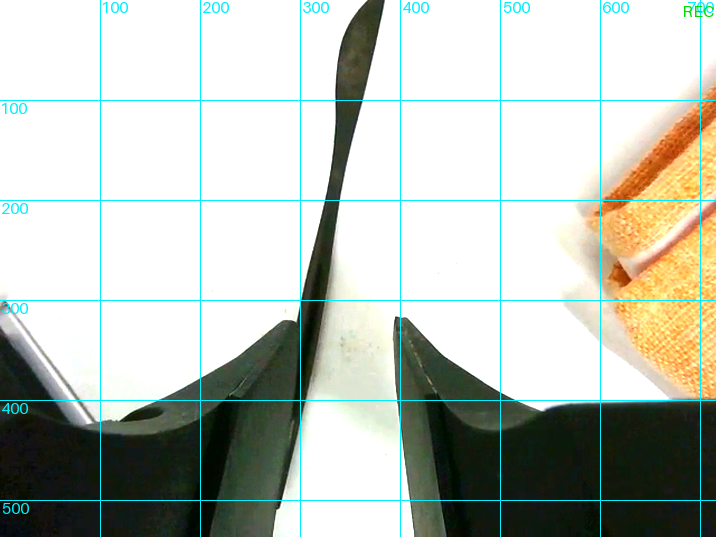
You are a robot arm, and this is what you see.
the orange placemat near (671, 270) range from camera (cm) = 12.3
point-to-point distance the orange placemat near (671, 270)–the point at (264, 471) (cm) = 12.1
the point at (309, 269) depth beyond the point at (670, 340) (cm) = 4.9
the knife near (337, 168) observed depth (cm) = 17.6
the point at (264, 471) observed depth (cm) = 9.7
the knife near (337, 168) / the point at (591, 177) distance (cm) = 9.3
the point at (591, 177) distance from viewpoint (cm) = 15.3
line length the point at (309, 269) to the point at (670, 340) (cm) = 12.3
